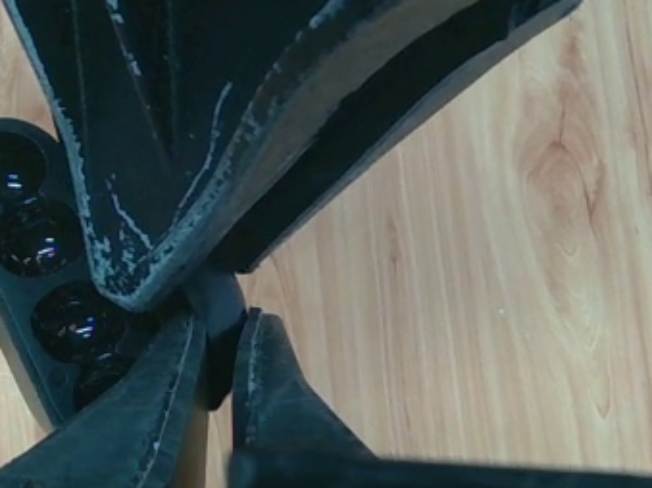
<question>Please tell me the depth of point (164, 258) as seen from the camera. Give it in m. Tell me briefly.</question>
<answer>Somewhere near 0.120 meters.</answer>
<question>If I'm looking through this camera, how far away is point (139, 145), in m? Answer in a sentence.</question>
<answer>I'd estimate 0.114 meters.</answer>
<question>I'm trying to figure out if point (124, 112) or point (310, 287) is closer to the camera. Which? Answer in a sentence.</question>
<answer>Point (124, 112) is closer to the camera.</answer>
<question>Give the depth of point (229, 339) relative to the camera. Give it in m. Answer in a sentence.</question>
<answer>It's about 0.130 meters away.</answer>
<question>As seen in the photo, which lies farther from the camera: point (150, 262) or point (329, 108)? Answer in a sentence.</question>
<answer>Point (150, 262) is more distant.</answer>
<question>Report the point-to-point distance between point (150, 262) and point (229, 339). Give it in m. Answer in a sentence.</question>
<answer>It's about 0.019 meters.</answer>
